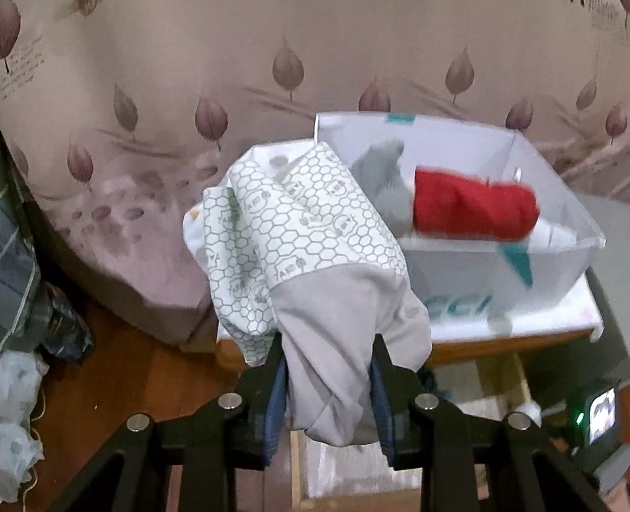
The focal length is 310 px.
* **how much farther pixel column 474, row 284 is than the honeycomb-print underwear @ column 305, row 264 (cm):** 15
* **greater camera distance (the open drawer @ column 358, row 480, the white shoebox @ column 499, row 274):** open drawer
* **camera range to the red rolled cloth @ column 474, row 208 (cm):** 24
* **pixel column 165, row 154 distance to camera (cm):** 50
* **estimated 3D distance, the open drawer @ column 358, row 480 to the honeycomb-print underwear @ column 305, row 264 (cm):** 43
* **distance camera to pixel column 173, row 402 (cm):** 69
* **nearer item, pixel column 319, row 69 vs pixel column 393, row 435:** pixel column 393, row 435
